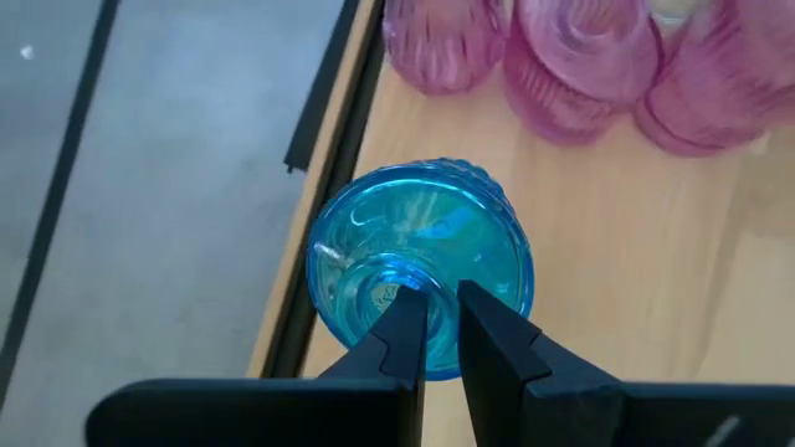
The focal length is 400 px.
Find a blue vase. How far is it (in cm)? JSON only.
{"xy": [417, 229], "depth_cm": 11.4}
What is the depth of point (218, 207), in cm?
119.9
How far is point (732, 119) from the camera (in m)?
0.171
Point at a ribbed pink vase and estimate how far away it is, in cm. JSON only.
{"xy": [442, 32], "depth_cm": 17.3}
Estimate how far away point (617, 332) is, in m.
0.208
